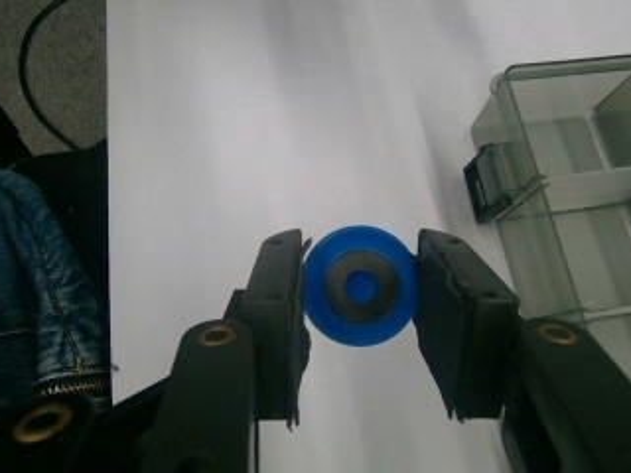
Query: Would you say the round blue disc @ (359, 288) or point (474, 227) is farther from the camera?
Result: point (474, 227)
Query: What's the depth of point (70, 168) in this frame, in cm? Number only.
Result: 31.3
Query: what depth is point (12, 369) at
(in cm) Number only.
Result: 20.6
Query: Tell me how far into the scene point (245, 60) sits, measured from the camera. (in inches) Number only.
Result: 8.3
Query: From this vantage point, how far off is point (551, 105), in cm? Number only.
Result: 19.3
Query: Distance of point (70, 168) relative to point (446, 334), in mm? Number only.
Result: 319
